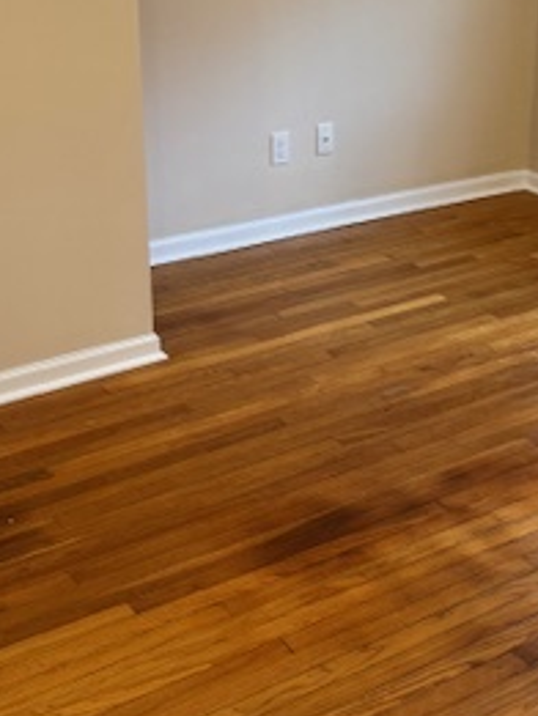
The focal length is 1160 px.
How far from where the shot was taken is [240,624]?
2.46 m

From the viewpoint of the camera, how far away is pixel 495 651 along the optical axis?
2.36m

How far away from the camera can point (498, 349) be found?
11.8 ft

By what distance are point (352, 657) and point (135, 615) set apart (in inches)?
18.4

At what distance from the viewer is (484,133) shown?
4880 mm

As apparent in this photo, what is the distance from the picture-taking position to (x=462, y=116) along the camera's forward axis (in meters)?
4.79

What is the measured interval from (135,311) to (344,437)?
80 centimetres

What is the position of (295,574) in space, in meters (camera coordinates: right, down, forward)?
(0.06, 0.47, 2.61)

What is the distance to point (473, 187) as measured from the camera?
16.2ft

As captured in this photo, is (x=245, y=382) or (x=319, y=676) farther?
(x=245, y=382)

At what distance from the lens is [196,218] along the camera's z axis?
4363 mm

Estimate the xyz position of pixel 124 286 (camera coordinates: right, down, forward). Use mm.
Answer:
(-427, -216, 3463)

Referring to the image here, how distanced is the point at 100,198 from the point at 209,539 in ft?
3.61

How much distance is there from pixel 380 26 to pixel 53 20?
1771 mm

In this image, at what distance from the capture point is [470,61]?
15.4 feet

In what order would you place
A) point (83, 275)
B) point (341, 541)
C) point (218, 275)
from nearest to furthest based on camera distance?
1. point (341, 541)
2. point (83, 275)
3. point (218, 275)

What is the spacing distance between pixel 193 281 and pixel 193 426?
1.08 meters

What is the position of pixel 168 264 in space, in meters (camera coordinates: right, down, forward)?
(-0.37, -0.35, 4.33)

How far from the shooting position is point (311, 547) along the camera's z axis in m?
2.70

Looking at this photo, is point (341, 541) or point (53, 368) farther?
point (53, 368)

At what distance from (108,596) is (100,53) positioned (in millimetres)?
1468

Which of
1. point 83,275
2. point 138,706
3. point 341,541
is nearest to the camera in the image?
point 138,706

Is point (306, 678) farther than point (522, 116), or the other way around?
point (522, 116)
